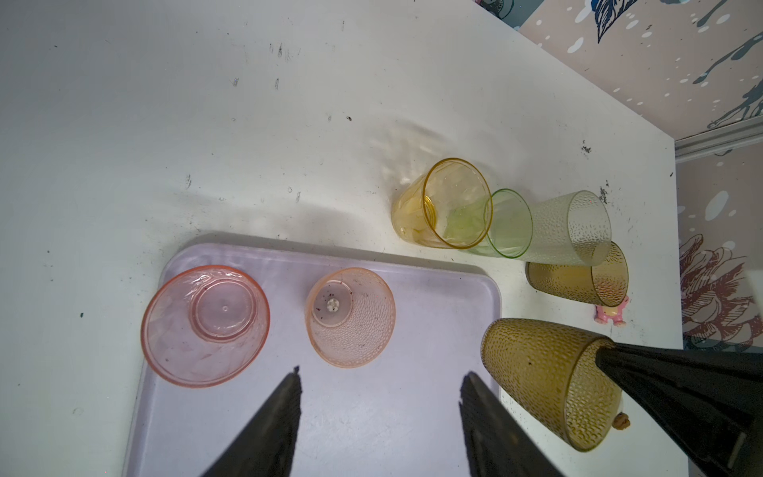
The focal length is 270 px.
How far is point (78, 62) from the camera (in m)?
0.228
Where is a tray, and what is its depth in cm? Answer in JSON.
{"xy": [380, 423], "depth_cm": 29.5}
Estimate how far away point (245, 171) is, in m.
0.270
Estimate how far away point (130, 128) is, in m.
0.237
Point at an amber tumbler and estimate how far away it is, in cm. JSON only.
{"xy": [539, 356], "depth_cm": 18.9}
